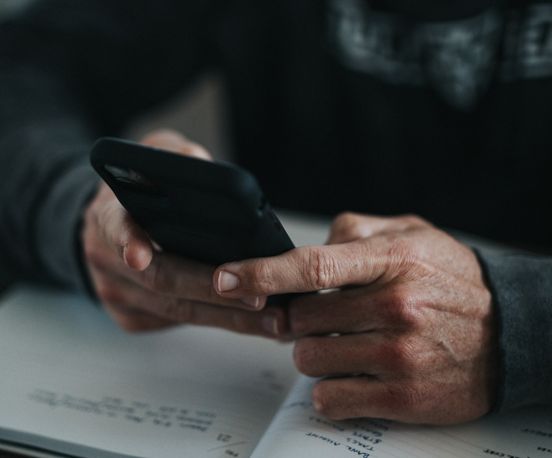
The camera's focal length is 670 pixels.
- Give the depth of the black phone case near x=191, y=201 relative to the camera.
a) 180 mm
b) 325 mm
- b
